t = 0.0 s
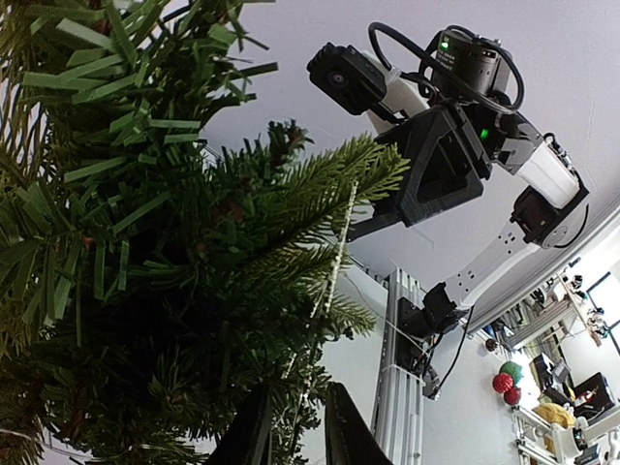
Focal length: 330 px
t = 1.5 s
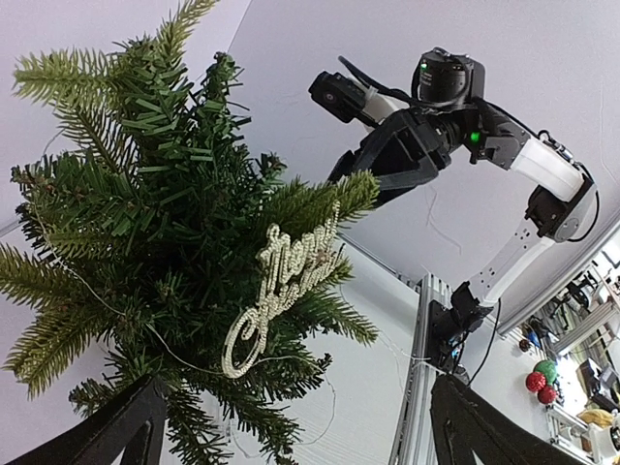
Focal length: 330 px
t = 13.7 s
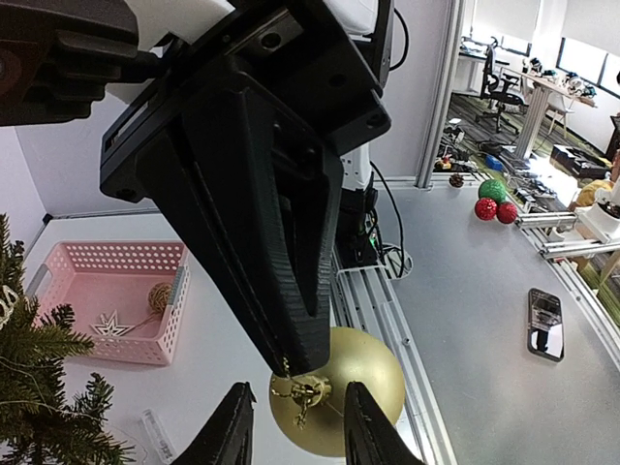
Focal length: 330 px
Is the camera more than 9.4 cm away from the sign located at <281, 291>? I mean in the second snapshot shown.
Yes.

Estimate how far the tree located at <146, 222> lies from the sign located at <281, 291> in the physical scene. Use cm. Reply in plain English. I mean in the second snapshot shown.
A string stretched from the sign located at <281, 291> to the tree located at <146, 222> would measure 6.7 cm.

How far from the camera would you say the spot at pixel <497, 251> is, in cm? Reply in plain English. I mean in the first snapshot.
The spot at pixel <497, 251> is at a depth of 50.9 cm.

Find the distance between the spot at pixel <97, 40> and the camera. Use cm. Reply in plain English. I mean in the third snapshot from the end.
The distance from the camera to the spot at pixel <97, 40> is 6.3 cm.

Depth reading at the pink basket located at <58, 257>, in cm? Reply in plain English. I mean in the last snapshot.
The pink basket located at <58, 257> has a depth from the camera of 52.4 cm.

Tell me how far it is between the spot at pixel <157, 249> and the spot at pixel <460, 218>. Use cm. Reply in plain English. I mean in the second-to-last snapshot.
In the real scene, the spot at pixel <157, 249> and the spot at pixel <460, 218> are separated by 74.6 cm, point to point.

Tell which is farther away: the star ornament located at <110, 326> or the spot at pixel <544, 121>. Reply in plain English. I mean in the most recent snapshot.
Between the star ornament located at <110, 326> and the spot at pixel <544, 121>, the greater distance from the camera belongs to the spot at pixel <544, 121>.

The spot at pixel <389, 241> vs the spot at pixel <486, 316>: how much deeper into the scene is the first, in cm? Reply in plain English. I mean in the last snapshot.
From the viewpoint, the spot at pixel <389, 241> is farther than the spot at pixel <486, 316> by approximately 15.7 cm.

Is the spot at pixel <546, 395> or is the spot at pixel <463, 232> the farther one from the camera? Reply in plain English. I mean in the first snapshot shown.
Given the spot at pixel <546, 395> and the spot at pixel <463, 232>, the farther one from the lens is the spot at pixel <546, 395>.

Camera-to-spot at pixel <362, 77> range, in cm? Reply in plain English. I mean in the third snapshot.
Seen from the camera, the spot at pixel <362, 77> lies at a depth of 10.1 cm.

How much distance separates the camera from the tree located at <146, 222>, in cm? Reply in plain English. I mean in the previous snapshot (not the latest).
Seen from the camera, the tree located at <146, 222> lies at a depth of 12.8 cm.

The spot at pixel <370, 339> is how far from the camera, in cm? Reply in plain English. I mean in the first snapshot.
Measured from the camera, the spot at pixel <370, 339> is 61.7 cm away.

